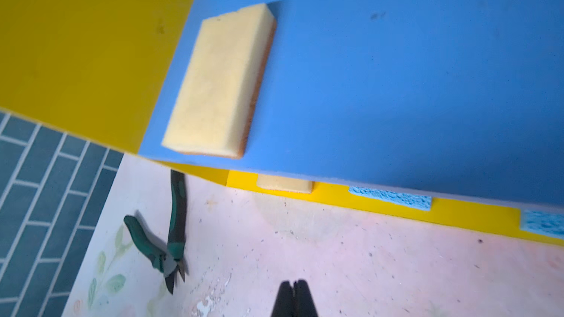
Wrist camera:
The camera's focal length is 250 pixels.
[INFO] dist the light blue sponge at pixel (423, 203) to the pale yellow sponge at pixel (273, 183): 0.156 metres
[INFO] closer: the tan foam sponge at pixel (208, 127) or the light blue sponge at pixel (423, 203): The tan foam sponge
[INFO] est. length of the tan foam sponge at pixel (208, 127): 0.116 metres
